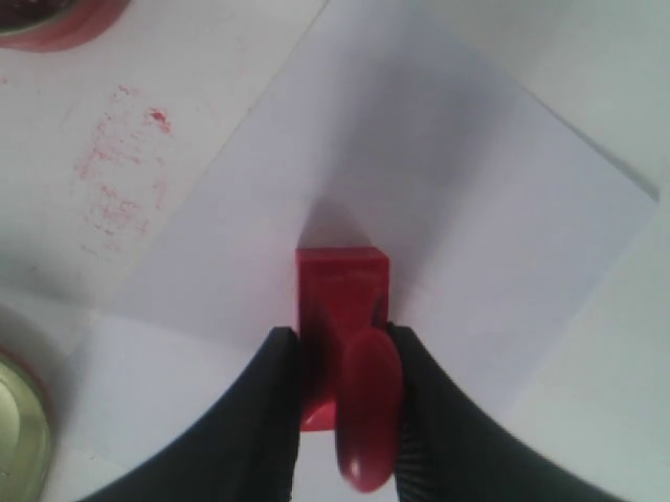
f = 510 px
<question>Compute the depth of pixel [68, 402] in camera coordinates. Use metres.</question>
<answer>Somewhere near 0.131m.</answer>
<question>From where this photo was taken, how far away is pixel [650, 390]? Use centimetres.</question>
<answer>Around 15.2cm.</answer>
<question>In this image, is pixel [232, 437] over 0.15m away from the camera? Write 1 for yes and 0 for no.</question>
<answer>0</answer>
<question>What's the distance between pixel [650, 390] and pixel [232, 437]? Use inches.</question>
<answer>Estimated: 5.3in.</answer>
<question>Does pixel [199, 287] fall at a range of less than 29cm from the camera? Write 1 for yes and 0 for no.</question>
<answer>1</answer>
